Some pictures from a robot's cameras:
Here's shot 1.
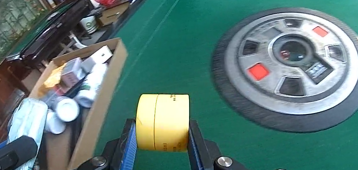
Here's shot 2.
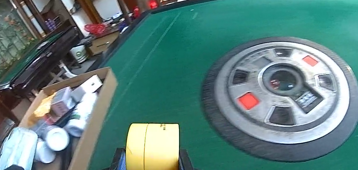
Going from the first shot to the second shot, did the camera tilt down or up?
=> up
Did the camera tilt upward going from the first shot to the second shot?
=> yes
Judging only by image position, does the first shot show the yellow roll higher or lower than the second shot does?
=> higher
